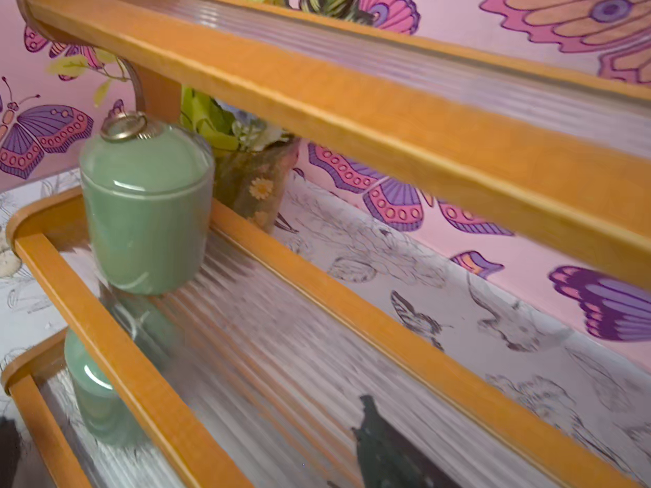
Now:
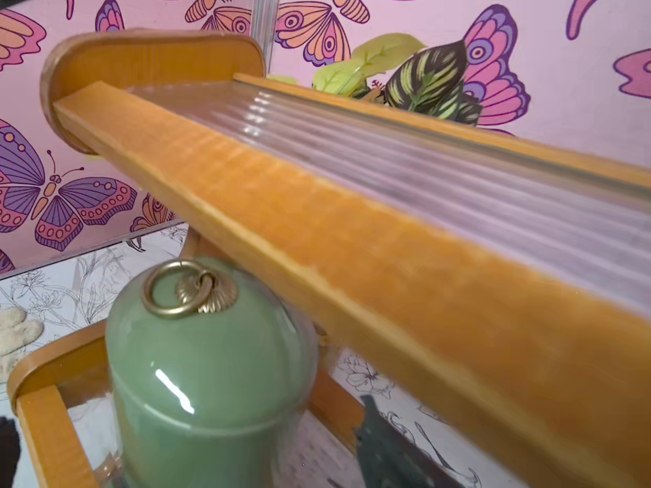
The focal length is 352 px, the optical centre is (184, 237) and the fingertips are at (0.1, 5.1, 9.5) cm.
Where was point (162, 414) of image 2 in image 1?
[124, 194]
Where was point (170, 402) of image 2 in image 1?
[123, 190]
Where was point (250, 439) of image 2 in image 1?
[178, 201]
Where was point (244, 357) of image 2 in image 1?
[167, 160]
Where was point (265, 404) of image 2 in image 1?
[184, 181]
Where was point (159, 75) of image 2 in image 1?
out of view
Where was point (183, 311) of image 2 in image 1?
[128, 136]
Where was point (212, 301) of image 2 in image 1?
[146, 131]
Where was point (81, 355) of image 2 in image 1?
[61, 210]
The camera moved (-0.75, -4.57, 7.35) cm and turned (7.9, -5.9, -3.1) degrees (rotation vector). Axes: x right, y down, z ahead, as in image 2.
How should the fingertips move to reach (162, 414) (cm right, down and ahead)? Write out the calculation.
In image 1: (124, 194)
Lens distortion: small, but non-square pixels can throw off triangulation
Depth by eye ≈ 10.6 cm
Right of the camera ≈ -0.7 cm
Down from the camera ≈ 5.0 cm
From the fingertips = (right, down, depth) - fingertips = (-0.7, 5.0, 10.6) - (0.1, 5.1, 9.5) = (-0.8, -0.1, 1.1) cm
Would the fingertips close on that exact spot? maybe
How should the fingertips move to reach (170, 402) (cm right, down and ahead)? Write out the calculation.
In image 1: (123, 190)
Lens distortion: small, but non-square pixels can throw off triangulation
Depth by eye ≈ 10.6 cm
Right of the camera ≈ -0.4 cm
Down from the camera ≈ 4.7 cm
From the fingertips = (right, down, depth) - fingertips = (-0.4, 4.7, 10.6) - (0.1, 5.1, 9.5) = (-0.5, -0.4, 1.1) cm
Would the fingertips close on that exact spot? maybe
